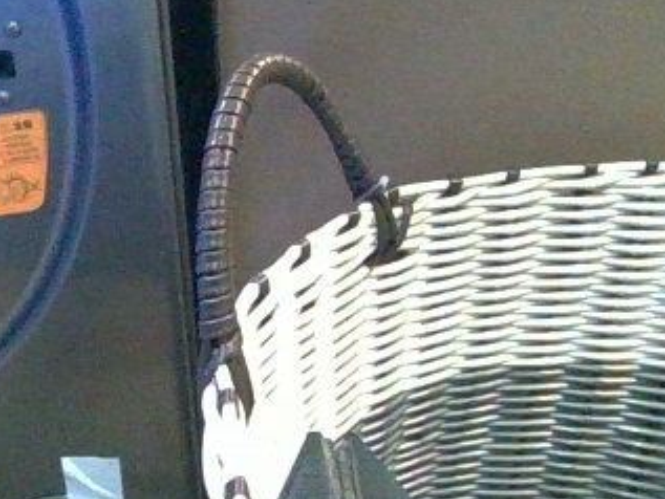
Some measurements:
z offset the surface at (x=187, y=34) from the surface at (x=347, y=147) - 92 mm
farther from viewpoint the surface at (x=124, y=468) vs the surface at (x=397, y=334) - the surface at (x=124, y=468)
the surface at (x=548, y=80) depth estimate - 461 mm
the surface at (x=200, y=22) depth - 439 mm
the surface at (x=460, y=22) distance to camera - 441 mm
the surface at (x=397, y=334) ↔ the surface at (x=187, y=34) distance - 192 mm
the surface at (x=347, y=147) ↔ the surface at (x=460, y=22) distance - 133 mm
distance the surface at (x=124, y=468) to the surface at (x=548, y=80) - 371 mm
